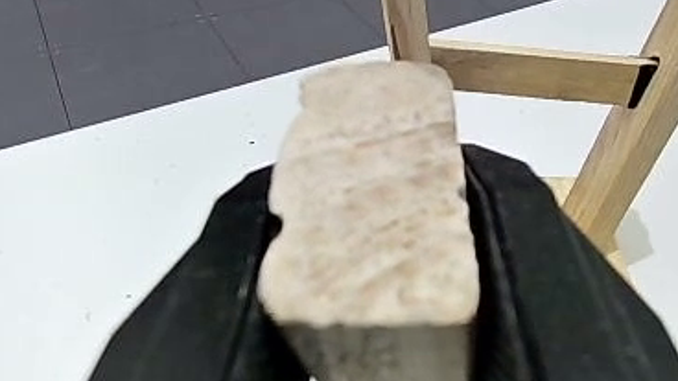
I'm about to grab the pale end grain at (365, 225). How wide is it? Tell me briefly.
The pale end grain at (365, 225): about 24 mm.

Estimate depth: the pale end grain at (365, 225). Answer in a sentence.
I'd estimate 65 mm.

